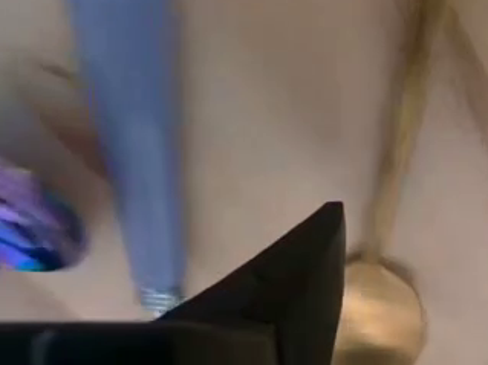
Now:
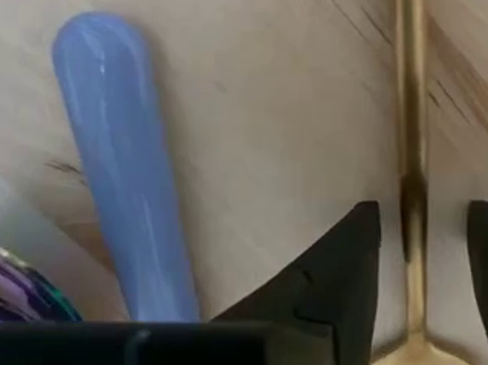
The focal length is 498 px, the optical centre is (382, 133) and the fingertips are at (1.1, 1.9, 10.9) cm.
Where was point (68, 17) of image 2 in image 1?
out of view
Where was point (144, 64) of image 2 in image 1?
out of view
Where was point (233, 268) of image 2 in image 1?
[221, 182]
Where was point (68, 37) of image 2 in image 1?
out of view
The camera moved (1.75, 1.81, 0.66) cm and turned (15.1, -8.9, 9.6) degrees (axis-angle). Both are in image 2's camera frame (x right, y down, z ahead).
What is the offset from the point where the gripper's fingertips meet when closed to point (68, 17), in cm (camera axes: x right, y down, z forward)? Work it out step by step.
Same point in image 1: out of view, so can't triangulate
Depth by eye ≈ 9.3 cm
Right of the camera = (x - centre x) * depth / focal length = (68 - 382) * 9.3 / 498 = -5.9 cm
Down from the camera = (y - centre y) * depth / focal length = (17 - 133) * 9.3 / 498 = -2.2 cm
Offset = (right, down, depth) - fingertips = (-5.9, -2.2, 9.3) - (1.1, 1.9, 10.9) = (-7.0, -4.1, -1.6) cm
Between the fingers? no
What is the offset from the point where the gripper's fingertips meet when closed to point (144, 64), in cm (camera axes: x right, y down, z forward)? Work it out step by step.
Same point in image 1: out of view, so can't triangulate
Depth by eye ≈ 9.5 cm
Right of the camera = (x - centre x) * depth / focal length = (144 - 382) * 9.5 / 498 = -4.5 cm
Down from the camera = (y - centre y) * depth / focal length = (64 - 133) * 9.5 / 498 = -1.3 cm
Offset = (right, down, depth) - fingertips = (-4.5, -1.3, 9.5) - (1.1, 1.9, 10.9) = (-5.6, -3.2, -1.4) cm
Between the fingers? no
